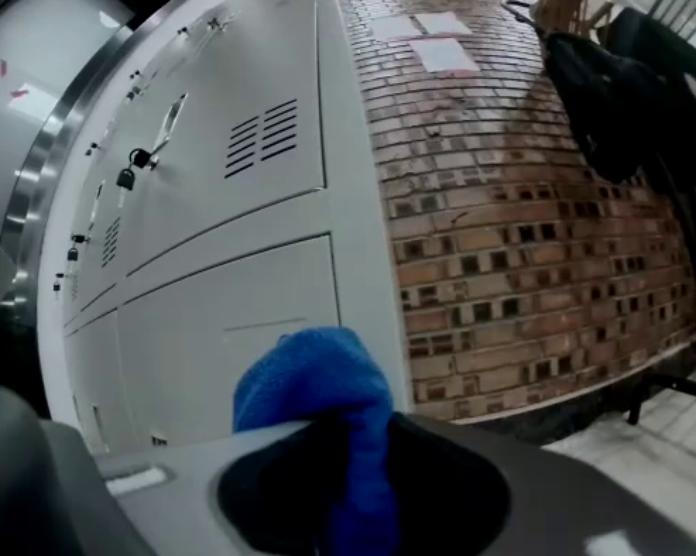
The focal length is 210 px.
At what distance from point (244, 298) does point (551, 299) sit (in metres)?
0.662

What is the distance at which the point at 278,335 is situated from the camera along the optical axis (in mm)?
124

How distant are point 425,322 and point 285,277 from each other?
1.489ft

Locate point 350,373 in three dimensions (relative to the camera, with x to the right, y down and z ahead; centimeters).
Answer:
(0.1, 4.0, 8.4)

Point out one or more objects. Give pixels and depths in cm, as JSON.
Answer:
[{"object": "brick wall", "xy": [535, 232], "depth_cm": 45.5}]

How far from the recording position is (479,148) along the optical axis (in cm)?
52.7

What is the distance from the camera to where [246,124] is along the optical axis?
0.168 metres

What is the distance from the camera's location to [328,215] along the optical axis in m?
0.128

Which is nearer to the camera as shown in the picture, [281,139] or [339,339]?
[339,339]

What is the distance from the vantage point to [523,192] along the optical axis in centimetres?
47.7

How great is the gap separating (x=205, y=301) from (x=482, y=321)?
1.800 ft

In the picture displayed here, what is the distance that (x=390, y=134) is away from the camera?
2.009 ft

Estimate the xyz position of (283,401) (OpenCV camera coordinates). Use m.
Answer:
(-0.027, 0.050, 0.077)

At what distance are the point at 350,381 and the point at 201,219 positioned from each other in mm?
173

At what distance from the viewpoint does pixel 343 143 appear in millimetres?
135

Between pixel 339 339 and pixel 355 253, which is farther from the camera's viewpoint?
pixel 355 253

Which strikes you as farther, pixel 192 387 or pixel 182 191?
pixel 182 191

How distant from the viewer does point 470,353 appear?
45.7cm
